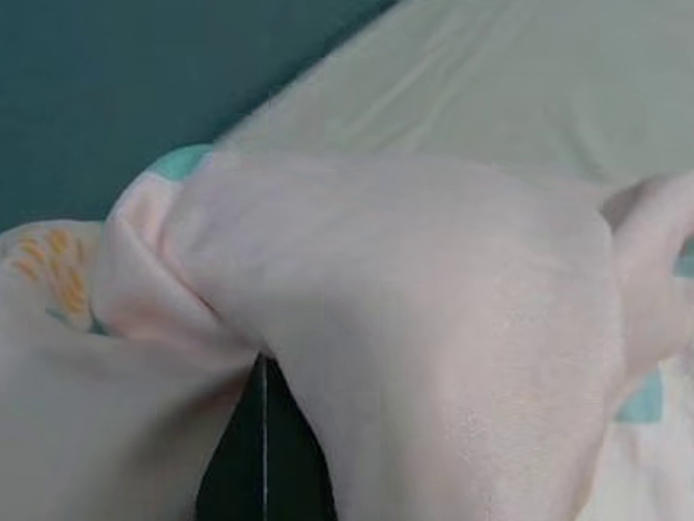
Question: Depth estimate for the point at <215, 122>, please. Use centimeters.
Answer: 64.3 cm

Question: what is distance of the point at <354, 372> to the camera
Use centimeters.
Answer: 7.7 cm

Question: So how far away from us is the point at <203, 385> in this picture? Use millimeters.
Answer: 100 mm

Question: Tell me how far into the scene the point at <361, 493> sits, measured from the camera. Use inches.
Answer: 2.8 in

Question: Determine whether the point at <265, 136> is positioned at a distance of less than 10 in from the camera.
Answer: no

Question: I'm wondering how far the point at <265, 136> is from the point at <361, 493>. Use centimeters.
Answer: 57.1 cm

